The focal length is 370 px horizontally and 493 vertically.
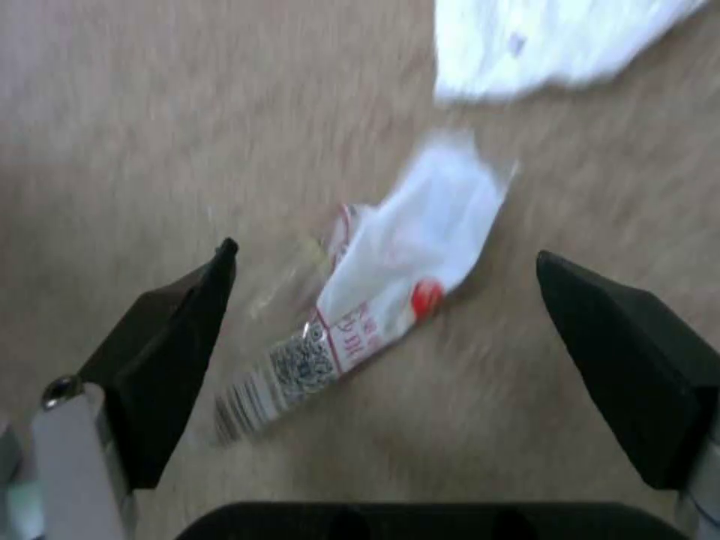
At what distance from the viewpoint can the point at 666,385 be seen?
0.242ft

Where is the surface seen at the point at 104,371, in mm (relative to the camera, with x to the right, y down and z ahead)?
(-50, 15, 71)

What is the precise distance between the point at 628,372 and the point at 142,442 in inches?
4.25

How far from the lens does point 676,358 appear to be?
7.4 centimetres

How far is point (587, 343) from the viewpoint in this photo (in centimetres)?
9.9

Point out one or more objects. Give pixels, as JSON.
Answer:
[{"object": "clear-and-white printed plastic wrapper", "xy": [360, 331]}]

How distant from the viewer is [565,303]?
107 millimetres

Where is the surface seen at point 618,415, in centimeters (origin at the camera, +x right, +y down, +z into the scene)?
(6.4, 2.7, 8.9)

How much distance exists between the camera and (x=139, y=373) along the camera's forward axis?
73mm

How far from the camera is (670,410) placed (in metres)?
0.073

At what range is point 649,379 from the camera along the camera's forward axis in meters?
0.078

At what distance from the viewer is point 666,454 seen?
2.97 inches

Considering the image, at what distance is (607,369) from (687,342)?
0.057 ft
